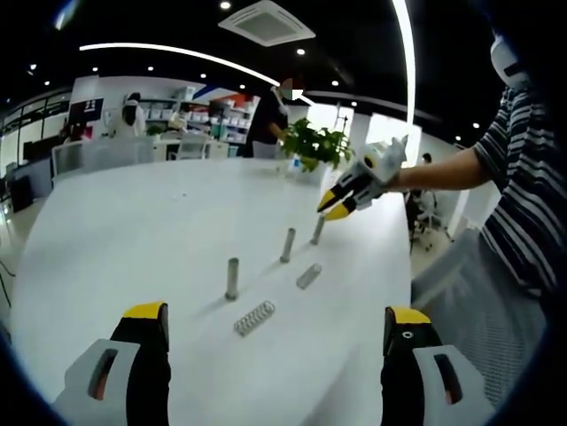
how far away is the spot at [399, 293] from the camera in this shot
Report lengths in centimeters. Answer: I'd say 26.6 cm.
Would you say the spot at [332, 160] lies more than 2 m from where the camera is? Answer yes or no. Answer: no
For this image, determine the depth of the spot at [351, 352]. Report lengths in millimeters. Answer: About 162 mm.
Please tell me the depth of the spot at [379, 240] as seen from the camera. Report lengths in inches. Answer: That's 18.1 in.
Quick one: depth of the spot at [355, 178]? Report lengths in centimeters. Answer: I'd estimate 33.7 cm.
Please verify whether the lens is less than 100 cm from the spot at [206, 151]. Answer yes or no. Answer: no
